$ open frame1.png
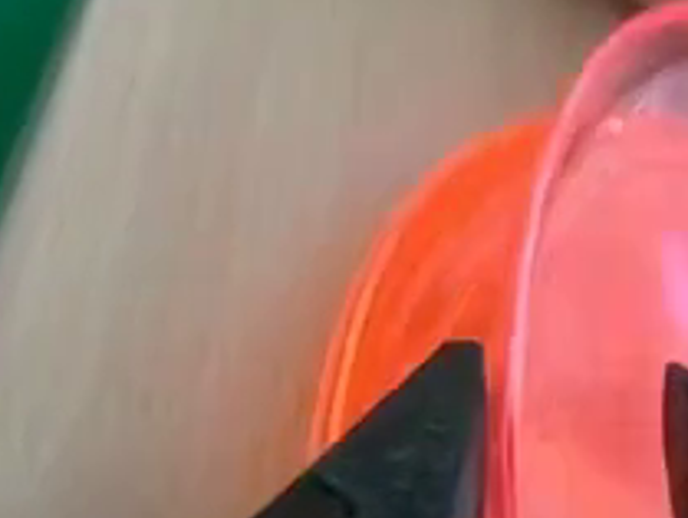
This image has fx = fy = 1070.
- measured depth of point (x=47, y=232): 13.3 cm
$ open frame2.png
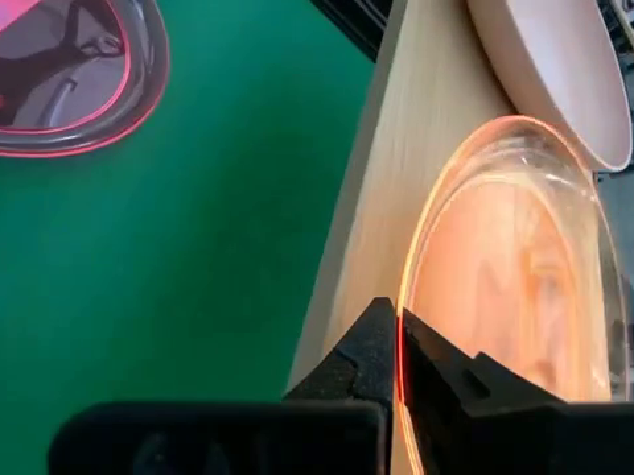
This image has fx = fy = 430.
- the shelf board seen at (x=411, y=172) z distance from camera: 15.5 cm
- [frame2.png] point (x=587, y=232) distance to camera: 18.6 cm
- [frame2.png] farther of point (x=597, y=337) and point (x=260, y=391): Point (x=260, y=391)
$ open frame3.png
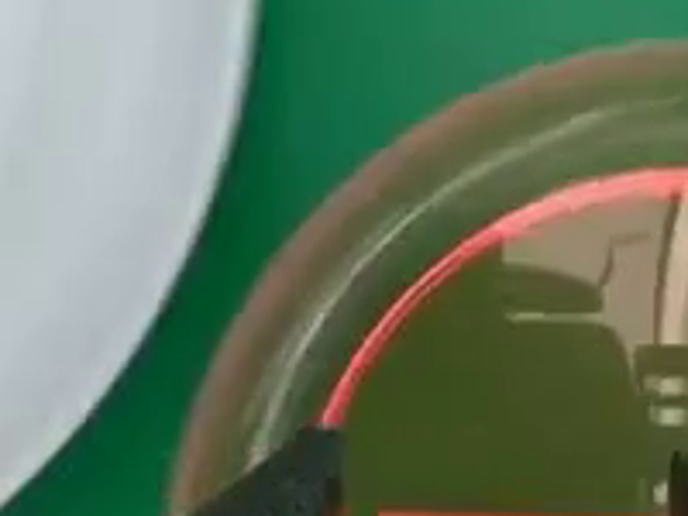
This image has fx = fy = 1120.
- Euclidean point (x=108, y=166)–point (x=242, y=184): 2.3 cm
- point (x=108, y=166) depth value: 15.7 cm
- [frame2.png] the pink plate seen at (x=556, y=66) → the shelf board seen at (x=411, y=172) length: 16.4 cm
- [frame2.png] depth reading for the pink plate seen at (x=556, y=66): 24.8 cm
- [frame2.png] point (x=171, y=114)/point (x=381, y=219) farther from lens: Point (x=171, y=114)
